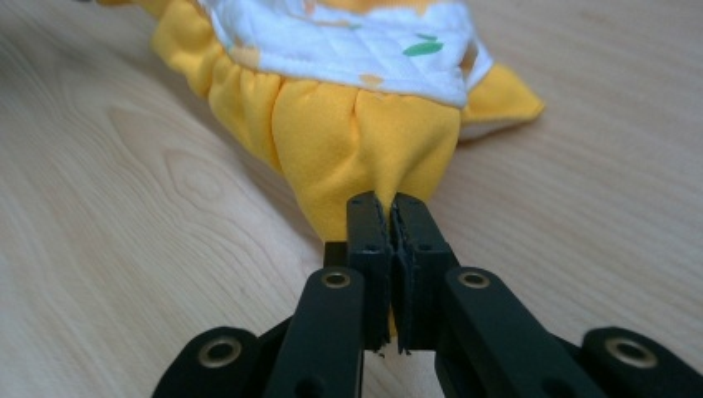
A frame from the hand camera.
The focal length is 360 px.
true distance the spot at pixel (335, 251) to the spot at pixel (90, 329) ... 11 cm.
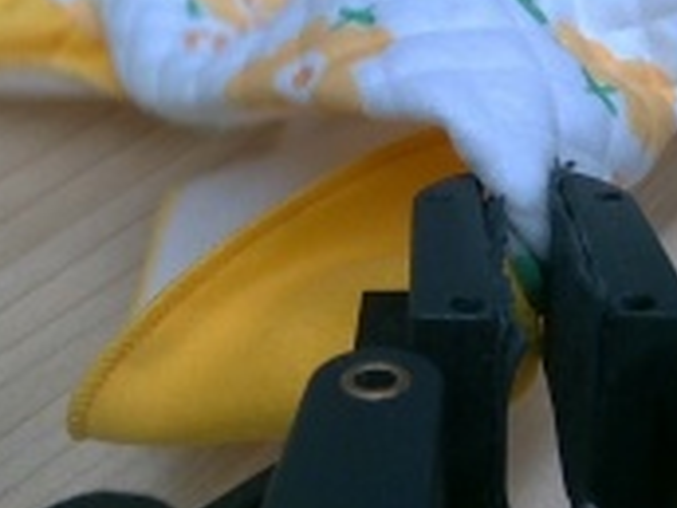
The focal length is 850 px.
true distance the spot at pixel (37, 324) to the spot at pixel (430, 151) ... 9 cm.
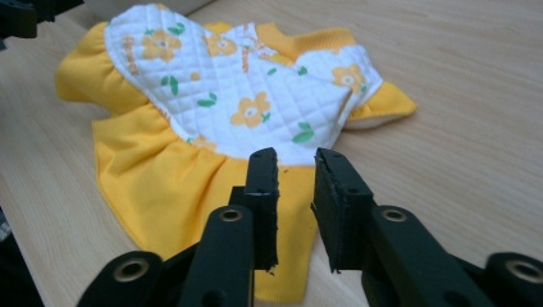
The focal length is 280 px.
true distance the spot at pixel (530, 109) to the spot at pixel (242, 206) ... 24 cm.
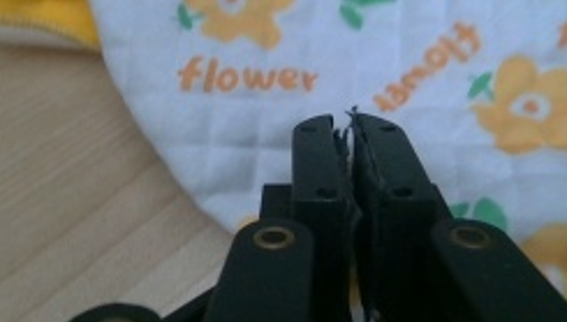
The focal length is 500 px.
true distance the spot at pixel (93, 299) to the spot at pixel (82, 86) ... 6 cm.
